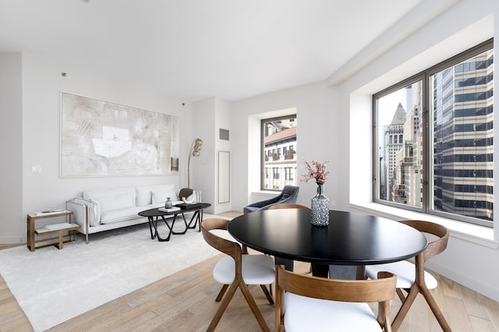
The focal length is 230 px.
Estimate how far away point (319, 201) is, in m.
1.85
